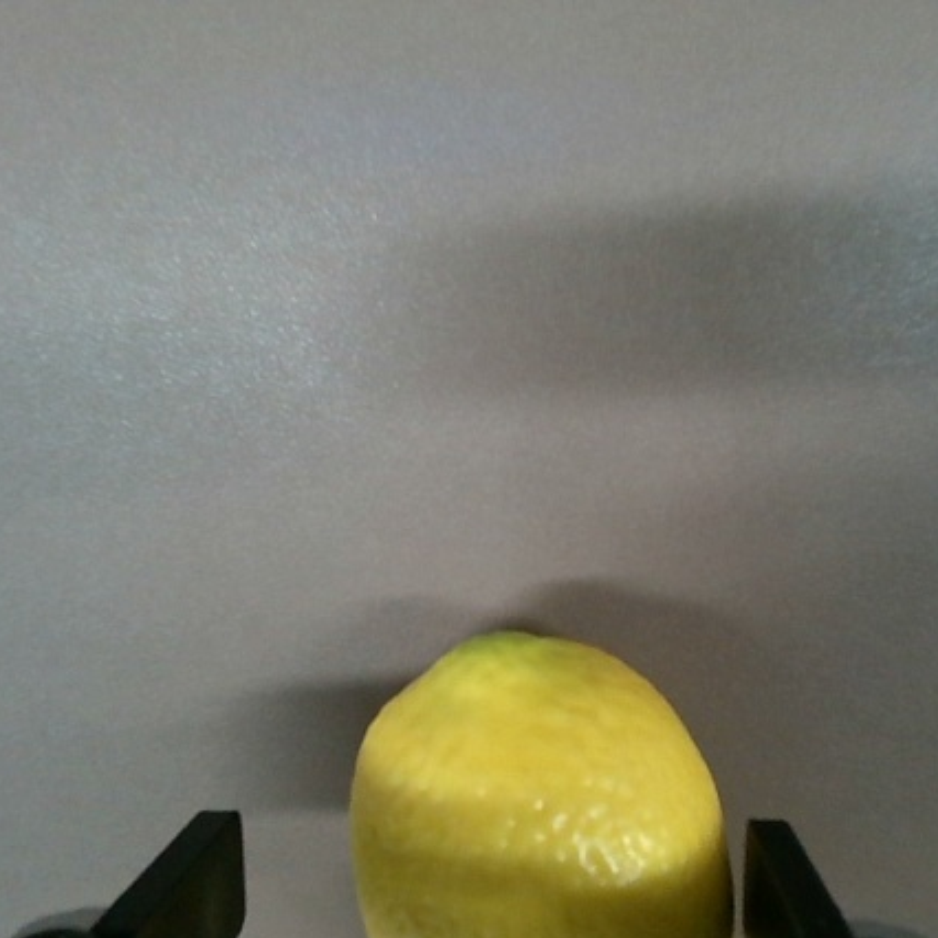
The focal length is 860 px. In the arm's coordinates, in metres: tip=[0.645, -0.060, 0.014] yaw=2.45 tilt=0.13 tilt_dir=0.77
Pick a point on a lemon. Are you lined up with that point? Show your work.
Lemon: at (542, 846)
Going straight down, the gripper lands at: (495, 860)
Error right in the image ≈ 0.009 m
Error up in the image ≈ 0.025 m
Image right, in the arm's axes = (cos(yaw), sin(yaw)) = (cos(2.45), sin(2.45)) = (-0.770, 0.638)
Image up, in the arm's axes = (-sin(yaw), cos(yaw)) = (-0.638, -0.770)
Move = error right · image right + error up · image up = 0.009 · (-0.770, 0.638) + 0.025 · (-0.638, -0.770) = (-0.023, -0.014) m
Goal = tip + move = (0.645, -0.060) + (-0.023, -0.014) = (0.622, -0.074) m
Distance to move = √((-0.023)² + (-0.014)²) = 0.027 m
Lined up (within 0.02 m)? 0.027 ≥ 0.02, so no
